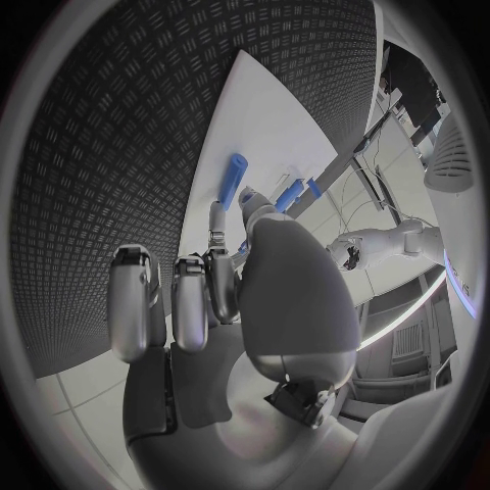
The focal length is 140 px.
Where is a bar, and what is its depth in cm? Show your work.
Location: (232, 181)
Endpoints: (221, 202), (241, 156)
Apparent size = √((241 − 221)² + (202 − 156)²) = 50 px
Actual size ≈ 4.0 cm
Distance from the camera = focal length × actual size ÷ apparent size = 140 × 4.0 ÷ 50 = 11.2 cm
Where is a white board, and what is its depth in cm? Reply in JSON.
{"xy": [255, 107], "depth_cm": 7.7}
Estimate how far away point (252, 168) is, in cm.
13.6
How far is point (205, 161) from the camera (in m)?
0.09
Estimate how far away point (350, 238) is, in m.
0.37
